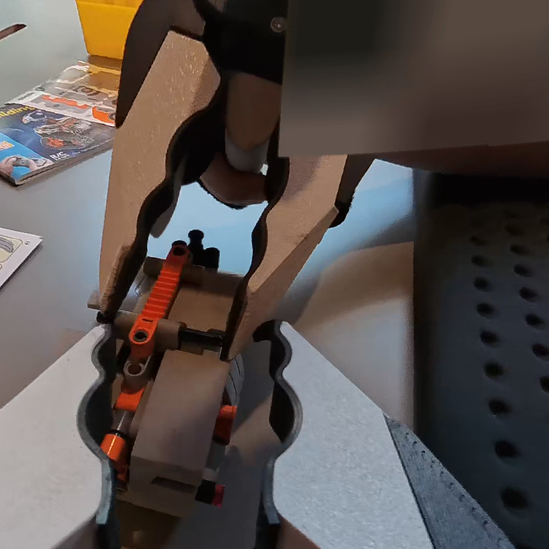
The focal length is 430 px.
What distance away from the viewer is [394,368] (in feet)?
0.76

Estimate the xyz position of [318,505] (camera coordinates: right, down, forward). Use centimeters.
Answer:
(0.7, 4.0, 6.9)

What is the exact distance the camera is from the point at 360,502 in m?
0.07

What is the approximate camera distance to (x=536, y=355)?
235 mm

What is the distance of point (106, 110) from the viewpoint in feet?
1.40

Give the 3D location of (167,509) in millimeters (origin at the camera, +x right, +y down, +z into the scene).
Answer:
(-37, 82, 131)

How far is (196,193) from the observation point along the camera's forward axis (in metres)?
0.34

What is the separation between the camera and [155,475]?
0.391ft

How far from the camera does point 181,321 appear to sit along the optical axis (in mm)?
147

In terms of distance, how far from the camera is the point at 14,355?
7.67 inches

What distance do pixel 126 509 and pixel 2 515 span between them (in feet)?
0.35

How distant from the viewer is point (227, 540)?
14.7cm

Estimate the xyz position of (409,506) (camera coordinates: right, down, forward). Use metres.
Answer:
(0.023, 0.040, 0.071)
